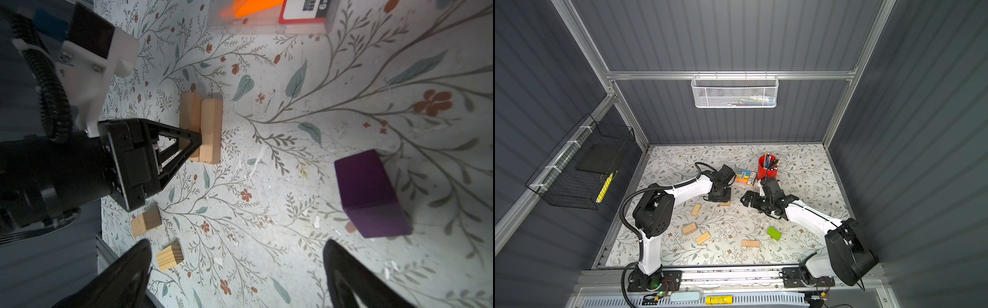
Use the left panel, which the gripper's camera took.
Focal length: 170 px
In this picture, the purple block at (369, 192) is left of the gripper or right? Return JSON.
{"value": "right"}
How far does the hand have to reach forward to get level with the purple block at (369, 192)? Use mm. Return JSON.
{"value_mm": 24}
